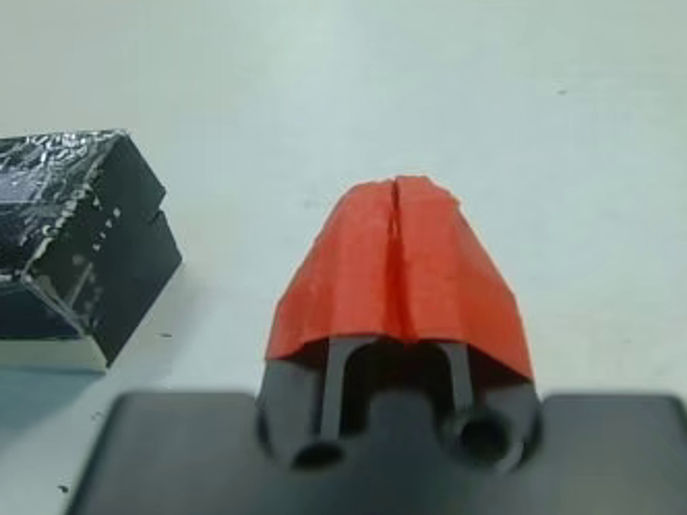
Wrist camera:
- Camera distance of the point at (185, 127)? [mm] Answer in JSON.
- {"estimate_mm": 294}
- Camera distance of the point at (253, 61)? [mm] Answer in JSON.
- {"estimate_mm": 360}
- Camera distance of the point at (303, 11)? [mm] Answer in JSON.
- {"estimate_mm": 431}
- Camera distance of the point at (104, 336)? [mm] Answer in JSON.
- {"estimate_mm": 169}
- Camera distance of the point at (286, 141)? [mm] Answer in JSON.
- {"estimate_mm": 270}
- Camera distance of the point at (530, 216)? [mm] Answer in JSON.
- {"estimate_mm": 200}
